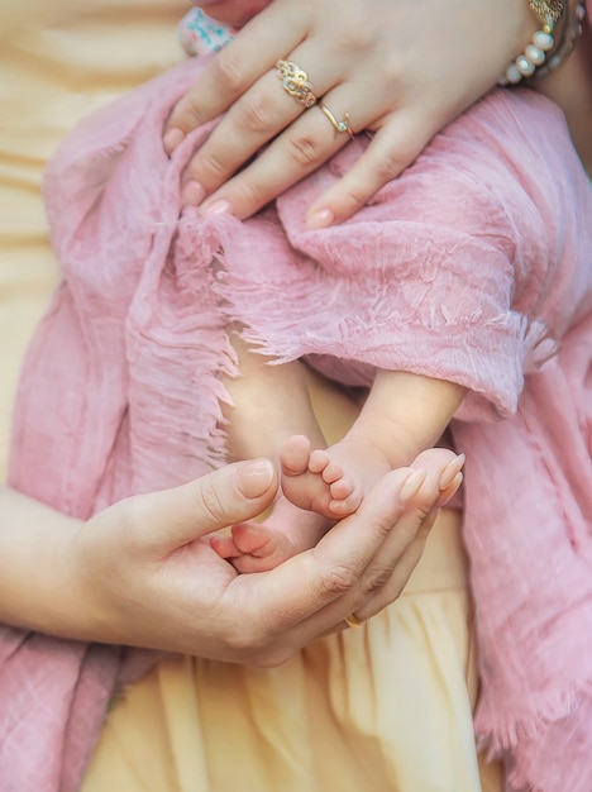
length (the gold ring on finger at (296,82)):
2.1 centimetres
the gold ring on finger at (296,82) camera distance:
57.0 centimetres
